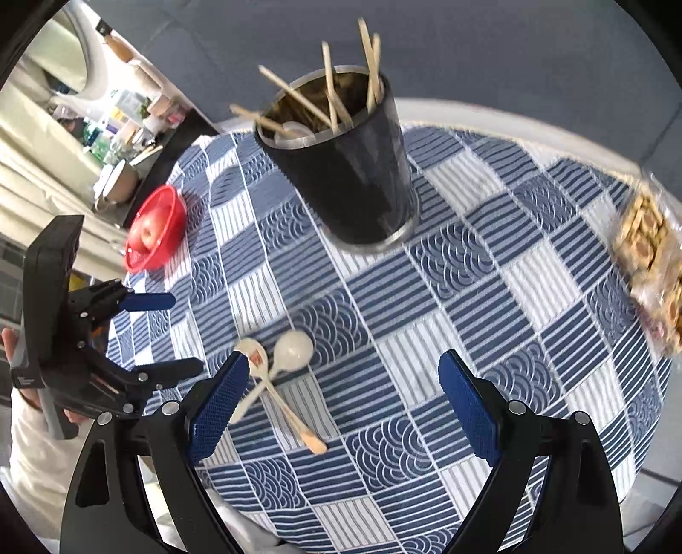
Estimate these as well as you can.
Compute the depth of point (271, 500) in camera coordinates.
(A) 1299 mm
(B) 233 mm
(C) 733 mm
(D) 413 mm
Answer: (B) 233 mm
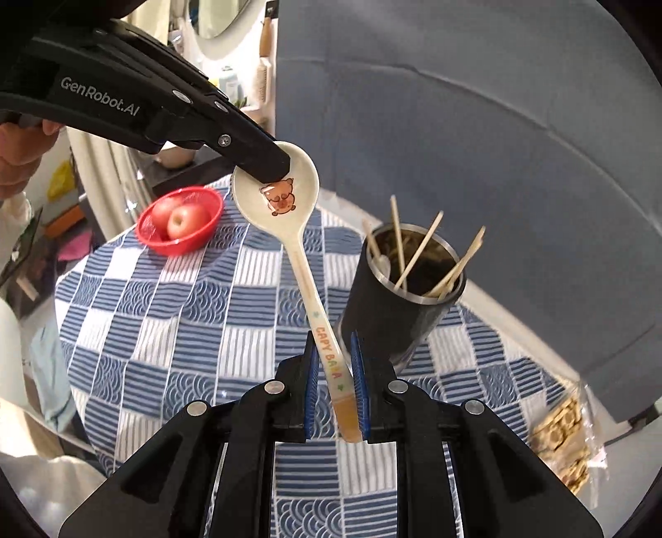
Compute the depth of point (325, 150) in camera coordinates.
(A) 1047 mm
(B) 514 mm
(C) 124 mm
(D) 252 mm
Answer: (B) 514 mm
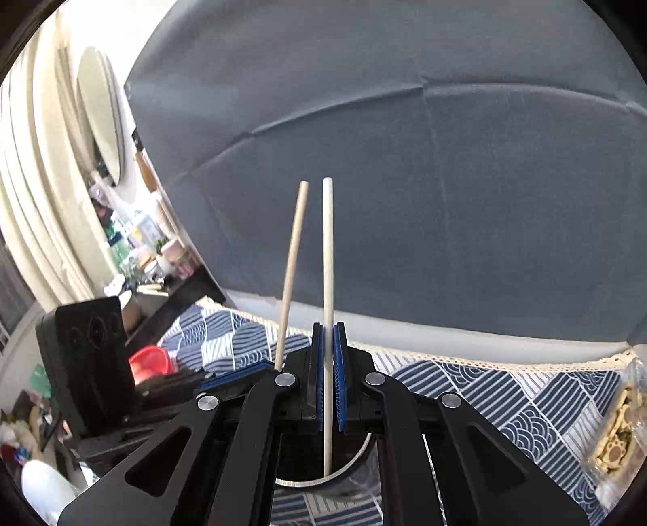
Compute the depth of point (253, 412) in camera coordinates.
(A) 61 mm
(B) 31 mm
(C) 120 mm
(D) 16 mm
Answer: (A) 61 mm
